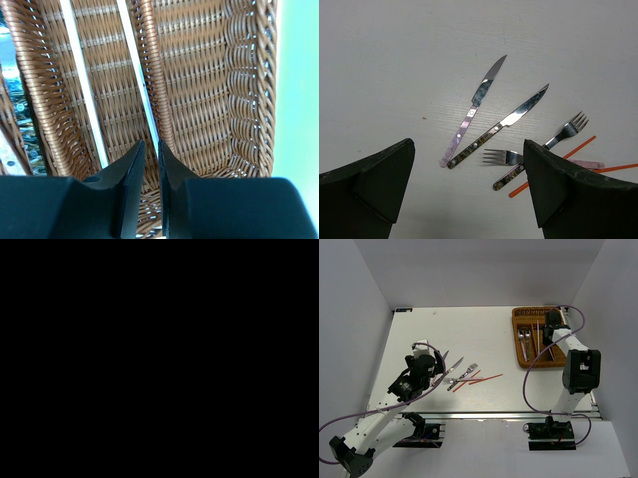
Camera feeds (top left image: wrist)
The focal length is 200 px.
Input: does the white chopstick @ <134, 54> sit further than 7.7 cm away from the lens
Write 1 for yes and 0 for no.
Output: 1
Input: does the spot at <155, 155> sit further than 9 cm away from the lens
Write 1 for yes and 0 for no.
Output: 1
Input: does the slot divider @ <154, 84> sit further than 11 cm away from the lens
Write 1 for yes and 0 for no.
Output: 1
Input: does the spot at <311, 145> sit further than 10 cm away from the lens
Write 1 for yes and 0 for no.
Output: 1
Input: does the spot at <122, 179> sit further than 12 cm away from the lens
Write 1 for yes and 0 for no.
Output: 0
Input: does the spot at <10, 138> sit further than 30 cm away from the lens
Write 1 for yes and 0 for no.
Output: 0
